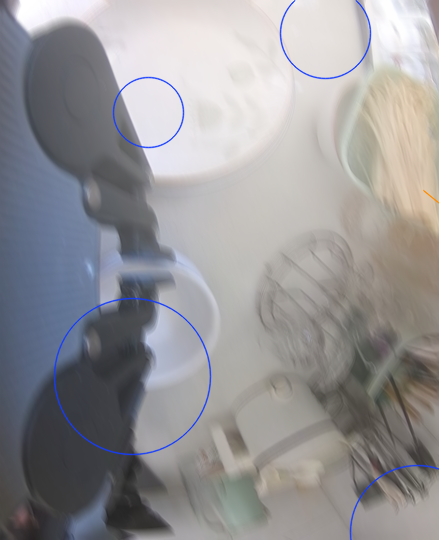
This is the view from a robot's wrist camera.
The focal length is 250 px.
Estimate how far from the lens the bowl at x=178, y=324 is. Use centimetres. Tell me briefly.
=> Looks like 22.6 centimetres.
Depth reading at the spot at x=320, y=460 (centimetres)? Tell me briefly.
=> 32.2 centimetres.
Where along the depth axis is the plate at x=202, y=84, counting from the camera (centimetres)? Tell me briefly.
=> The plate at x=202, y=84 sits about 18.1 centimetres away.
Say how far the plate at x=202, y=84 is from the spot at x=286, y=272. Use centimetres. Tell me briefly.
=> Just about 24.5 centimetres.
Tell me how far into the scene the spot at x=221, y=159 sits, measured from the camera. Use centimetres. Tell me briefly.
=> It's about 19.1 centimetres away.
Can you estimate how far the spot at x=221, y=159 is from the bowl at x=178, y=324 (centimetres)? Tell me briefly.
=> Approximately 14.9 centimetres.
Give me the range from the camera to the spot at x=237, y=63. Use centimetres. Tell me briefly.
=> It's about 17.2 centimetres away.
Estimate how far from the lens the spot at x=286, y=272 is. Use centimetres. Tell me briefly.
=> Around 32.8 centimetres.
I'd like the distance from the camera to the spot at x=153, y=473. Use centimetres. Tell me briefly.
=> It's roughly 52.9 centimetres from the lens.
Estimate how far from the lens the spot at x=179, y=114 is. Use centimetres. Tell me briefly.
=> Estimated at 18.9 centimetres.
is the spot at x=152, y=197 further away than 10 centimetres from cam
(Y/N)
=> Y
